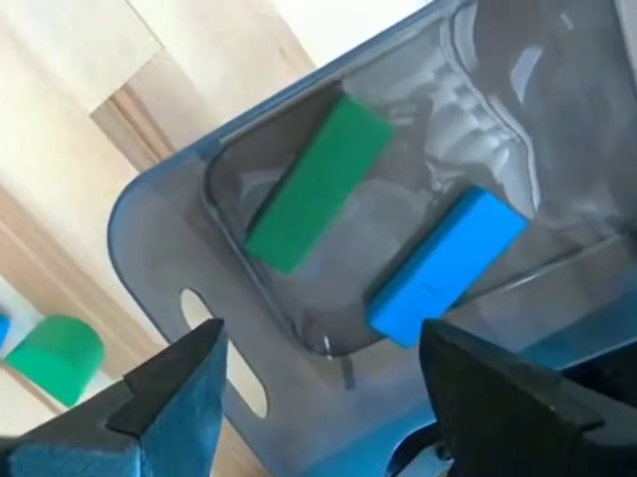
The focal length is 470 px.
remaining fingertip advance to the green bar near (313, 181)? Use m.
Around 0.088 meters
How deep is the blue bar near (444, 265) relative to the fingertips, in the gripper's pointing direction? Use m.
Around 0.089 meters
What lateral offset do the fingertips have to make up to be aligned with the blue bar near (444, 265)? Use m.
0.057 meters right
Hey, is the hand aimed at the green bar near (313, 181) to within about 0.035 meters? True or false?
True
